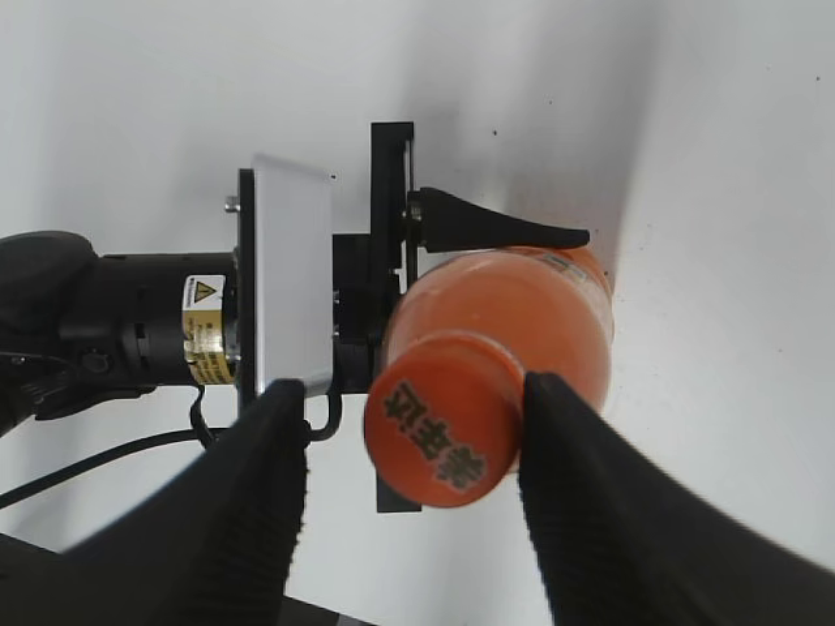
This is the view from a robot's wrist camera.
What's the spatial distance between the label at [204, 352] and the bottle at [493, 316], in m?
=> 0.14
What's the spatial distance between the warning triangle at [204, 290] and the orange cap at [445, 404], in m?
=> 0.16
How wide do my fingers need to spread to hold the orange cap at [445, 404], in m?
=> 0.03
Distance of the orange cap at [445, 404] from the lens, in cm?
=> 11
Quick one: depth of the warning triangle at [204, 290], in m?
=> 0.24
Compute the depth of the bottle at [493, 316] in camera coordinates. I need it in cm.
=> 15
